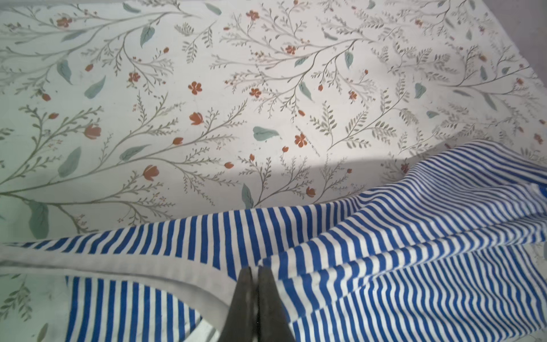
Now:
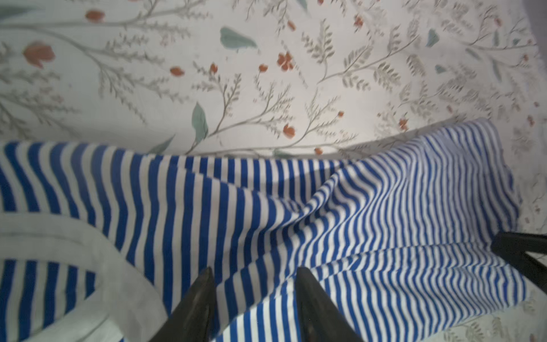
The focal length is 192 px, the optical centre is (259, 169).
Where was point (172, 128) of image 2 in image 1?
[230, 205]
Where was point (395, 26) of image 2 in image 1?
[384, 90]
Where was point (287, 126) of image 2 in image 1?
[309, 188]
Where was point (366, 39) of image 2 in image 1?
[361, 107]
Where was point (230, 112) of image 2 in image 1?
[266, 186]
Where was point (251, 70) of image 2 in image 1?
[277, 152]
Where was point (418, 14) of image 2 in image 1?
[403, 74]
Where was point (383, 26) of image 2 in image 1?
[374, 92]
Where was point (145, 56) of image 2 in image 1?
[209, 159]
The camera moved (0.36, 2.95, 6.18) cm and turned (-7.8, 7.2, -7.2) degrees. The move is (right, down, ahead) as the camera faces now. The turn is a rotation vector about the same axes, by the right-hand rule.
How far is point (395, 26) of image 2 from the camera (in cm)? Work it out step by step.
Same point in image 1: (384, 90)
Lens distortion: small, but non-square pixels can throw off triangulation
Depth by eye ~ 21.8 cm
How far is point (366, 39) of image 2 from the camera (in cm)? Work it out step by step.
Same point in image 1: (361, 107)
Lens distortion: small, but non-square pixels can throw off triangulation
Depth by eye ~ 20.2 cm
